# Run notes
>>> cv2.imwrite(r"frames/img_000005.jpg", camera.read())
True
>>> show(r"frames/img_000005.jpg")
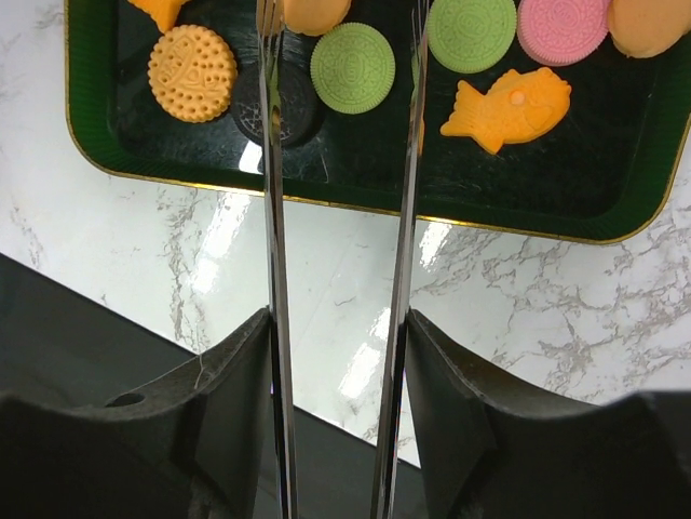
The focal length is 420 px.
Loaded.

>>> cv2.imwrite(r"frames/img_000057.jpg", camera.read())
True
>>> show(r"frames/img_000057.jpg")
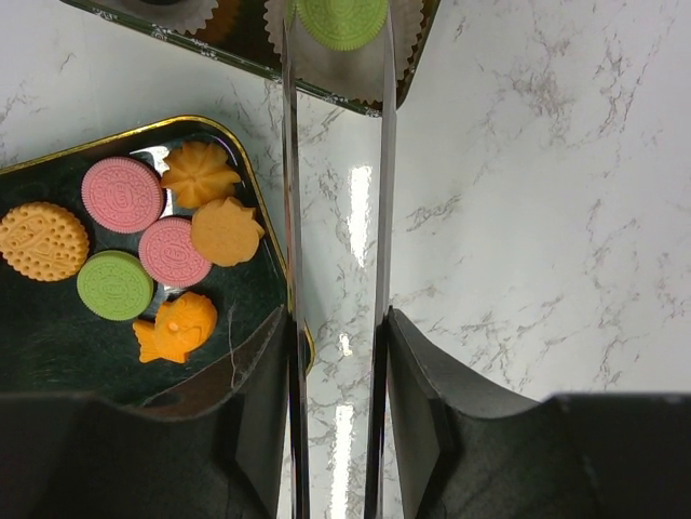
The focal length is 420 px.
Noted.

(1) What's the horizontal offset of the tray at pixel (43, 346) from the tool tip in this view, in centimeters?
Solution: Probably 19.8 cm to the left.
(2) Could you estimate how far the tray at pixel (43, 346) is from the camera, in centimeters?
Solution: About 27.9 cm.
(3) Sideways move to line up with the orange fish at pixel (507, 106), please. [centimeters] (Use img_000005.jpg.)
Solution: Looks like 8.4 cm to the right.
